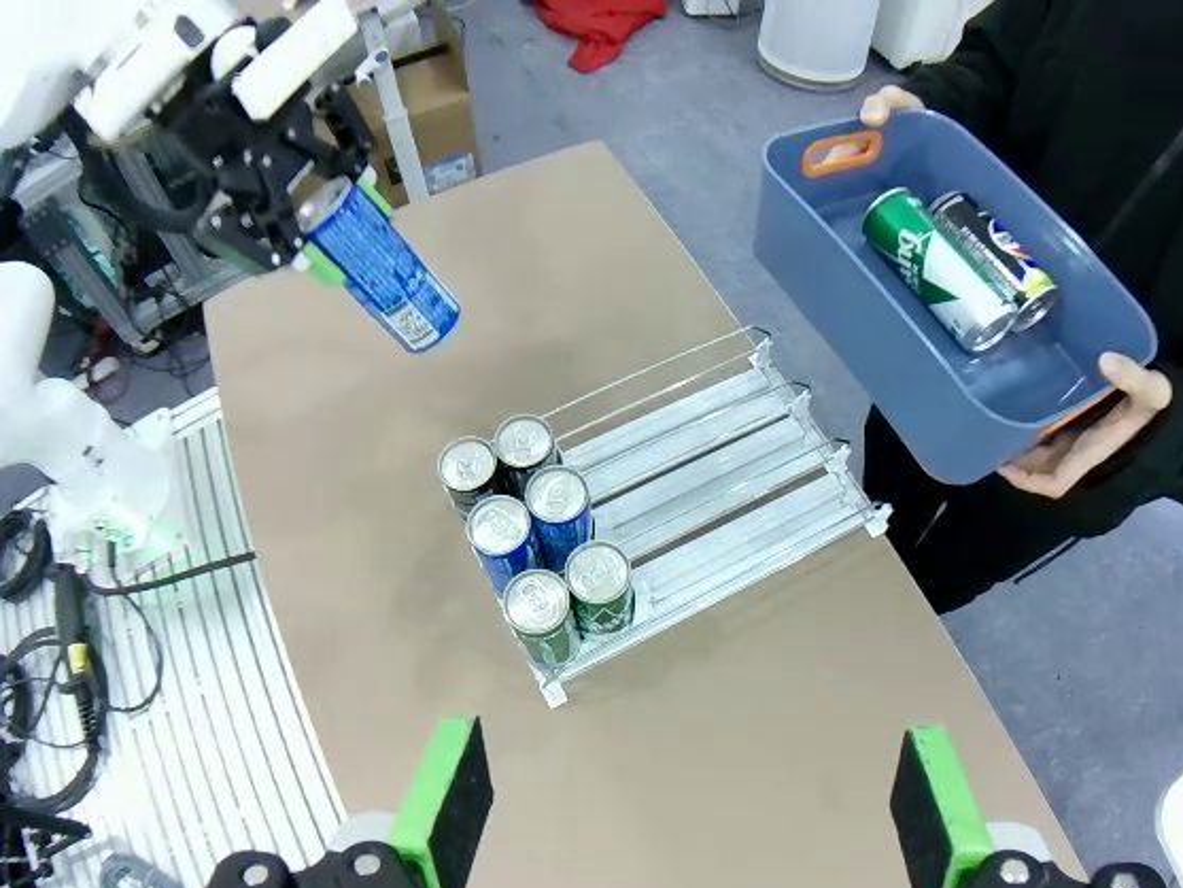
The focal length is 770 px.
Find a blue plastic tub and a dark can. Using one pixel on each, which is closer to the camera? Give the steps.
Blue plastic tub: pixel (969, 413), depth ≈ 43.3 cm
Dark can: pixel (597, 568), depth ≈ 59.0 cm
Comparison: 43.3 < 59.0
Answer: blue plastic tub
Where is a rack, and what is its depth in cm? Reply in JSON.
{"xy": [714, 476], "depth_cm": 77.8}
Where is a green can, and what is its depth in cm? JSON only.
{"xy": [937, 270], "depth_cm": 50.5}
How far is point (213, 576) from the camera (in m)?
0.850
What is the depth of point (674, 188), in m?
2.116
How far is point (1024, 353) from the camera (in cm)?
52.7
